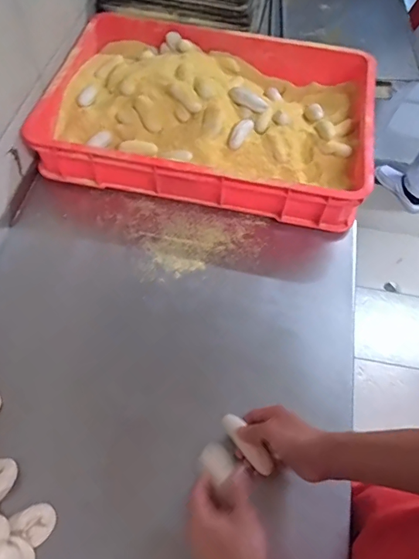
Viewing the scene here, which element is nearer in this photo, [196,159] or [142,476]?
[142,476]

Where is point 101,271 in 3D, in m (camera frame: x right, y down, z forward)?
(-0.177, -0.013, 0.726)

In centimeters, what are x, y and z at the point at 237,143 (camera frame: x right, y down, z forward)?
(5.2, -25.5, 83.0)

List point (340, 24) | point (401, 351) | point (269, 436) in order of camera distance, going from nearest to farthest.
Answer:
point (269, 436), point (340, 24), point (401, 351)

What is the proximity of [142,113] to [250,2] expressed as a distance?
1.220 ft

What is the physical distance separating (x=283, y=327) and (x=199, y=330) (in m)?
0.14

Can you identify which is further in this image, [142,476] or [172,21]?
[172,21]

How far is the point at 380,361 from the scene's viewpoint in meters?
1.57

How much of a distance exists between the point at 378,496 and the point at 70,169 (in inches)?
28.21

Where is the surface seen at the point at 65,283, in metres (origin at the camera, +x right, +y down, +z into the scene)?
(-0.229, 0.006, 0.704)

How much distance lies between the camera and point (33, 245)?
2.452 feet

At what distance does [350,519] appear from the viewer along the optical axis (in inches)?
22.29

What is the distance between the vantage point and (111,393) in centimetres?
64.7

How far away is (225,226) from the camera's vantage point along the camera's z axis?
80.6 cm

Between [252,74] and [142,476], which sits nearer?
[142,476]

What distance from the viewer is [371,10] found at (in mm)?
1137

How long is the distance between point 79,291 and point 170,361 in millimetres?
181

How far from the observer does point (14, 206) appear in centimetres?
78.9

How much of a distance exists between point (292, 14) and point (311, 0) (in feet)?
0.19

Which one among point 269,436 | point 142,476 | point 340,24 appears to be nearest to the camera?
point 269,436

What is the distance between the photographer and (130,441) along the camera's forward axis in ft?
2.04

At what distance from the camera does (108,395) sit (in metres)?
0.65

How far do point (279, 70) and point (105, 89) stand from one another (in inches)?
15.14
